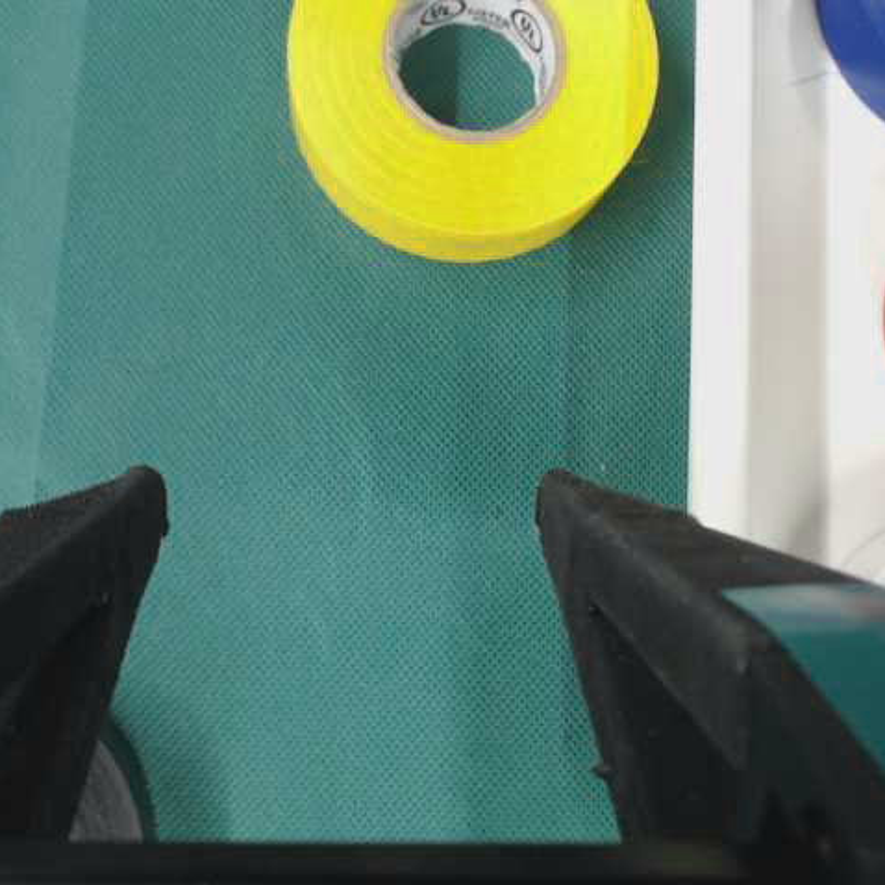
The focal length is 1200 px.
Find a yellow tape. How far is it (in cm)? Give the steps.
Location: (456, 195)
Endpoints: (297, 131), (645, 131)
Apparent span = 645 − 297 = 348 px
Physical span ≈ 6.9 cm
Depth = focal length × physical span / apparent span = 1200 × 6.9 / 348 = 23.8 cm
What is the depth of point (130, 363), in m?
0.25
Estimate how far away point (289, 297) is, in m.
0.25
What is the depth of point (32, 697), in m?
0.13
